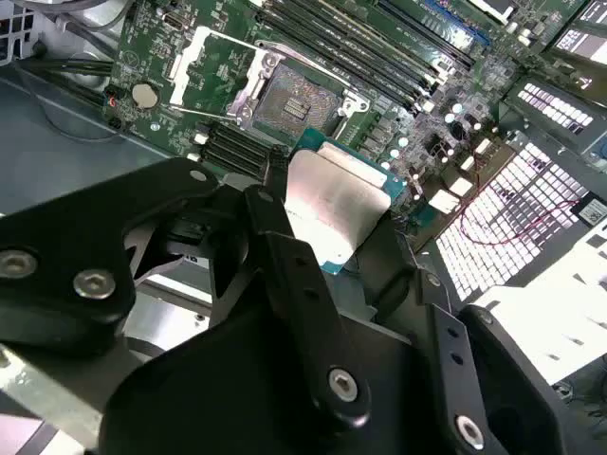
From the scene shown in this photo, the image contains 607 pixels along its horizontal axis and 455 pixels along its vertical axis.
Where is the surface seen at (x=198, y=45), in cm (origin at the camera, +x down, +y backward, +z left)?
(-11.8, -24.4, 6.7)

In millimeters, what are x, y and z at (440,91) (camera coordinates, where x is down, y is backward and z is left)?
(-103, -286, -106)

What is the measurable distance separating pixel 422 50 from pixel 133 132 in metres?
0.248

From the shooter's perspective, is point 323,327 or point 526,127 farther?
point 526,127

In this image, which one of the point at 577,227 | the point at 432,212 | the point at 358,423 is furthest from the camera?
the point at 432,212

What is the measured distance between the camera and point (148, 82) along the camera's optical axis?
11.88 inches

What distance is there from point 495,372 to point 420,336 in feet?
0.085

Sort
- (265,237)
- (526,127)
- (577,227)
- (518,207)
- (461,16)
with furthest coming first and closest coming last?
1. (526,127)
2. (518,207)
3. (461,16)
4. (577,227)
5. (265,237)

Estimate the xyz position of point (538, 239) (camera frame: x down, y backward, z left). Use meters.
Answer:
(0.009, -0.242, -0.153)

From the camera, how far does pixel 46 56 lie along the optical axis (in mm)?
309

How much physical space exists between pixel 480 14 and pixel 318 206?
0.160m

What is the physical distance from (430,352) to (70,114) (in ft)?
1.105

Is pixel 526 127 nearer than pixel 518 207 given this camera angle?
No

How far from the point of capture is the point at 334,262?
0.163 metres

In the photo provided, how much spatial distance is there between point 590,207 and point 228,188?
0.674 feet

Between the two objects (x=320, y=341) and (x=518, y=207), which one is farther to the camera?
(x=518, y=207)

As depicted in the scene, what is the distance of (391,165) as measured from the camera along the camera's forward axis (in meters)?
0.340

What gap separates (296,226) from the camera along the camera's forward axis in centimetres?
15.3

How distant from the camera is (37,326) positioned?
5.5cm

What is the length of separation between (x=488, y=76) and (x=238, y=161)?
218 millimetres

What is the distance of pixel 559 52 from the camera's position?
0.267 metres

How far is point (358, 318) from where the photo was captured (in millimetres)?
91

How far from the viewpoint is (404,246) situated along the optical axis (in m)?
0.134
